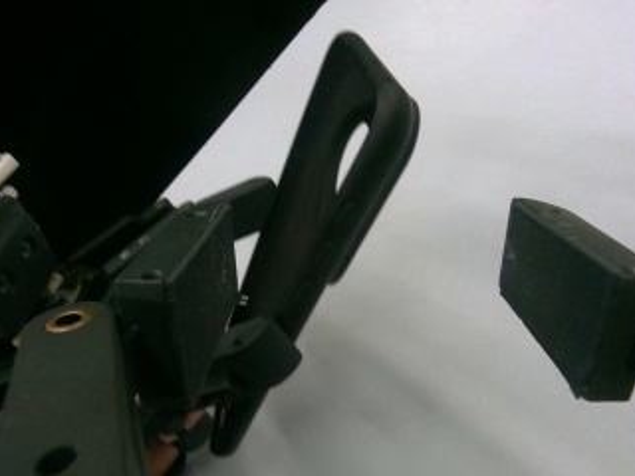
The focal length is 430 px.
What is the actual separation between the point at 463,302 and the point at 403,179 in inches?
4.37

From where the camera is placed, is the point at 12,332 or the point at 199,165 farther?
the point at 199,165

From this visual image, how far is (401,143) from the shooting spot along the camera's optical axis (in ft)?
0.360

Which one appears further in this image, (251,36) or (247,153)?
(251,36)

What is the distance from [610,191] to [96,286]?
0.258 m

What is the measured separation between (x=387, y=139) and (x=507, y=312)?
5.92 inches

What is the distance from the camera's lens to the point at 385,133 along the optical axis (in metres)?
0.110

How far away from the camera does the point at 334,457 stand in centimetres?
22.9

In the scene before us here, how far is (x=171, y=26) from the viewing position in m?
1.034

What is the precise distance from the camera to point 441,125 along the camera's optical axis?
1.054 feet

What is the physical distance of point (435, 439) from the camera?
206mm

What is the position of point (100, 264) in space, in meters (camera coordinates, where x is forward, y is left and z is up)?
(0.195, 0.096, -0.012)

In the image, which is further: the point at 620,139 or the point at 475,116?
the point at 475,116

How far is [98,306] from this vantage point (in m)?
0.075

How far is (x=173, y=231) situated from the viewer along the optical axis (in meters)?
0.091

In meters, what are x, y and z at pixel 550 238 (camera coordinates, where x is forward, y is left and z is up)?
(0.086, -0.048, 0.000)

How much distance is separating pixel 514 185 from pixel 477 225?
3.4cm

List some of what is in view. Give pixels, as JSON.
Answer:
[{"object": "case", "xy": [332, 217]}]
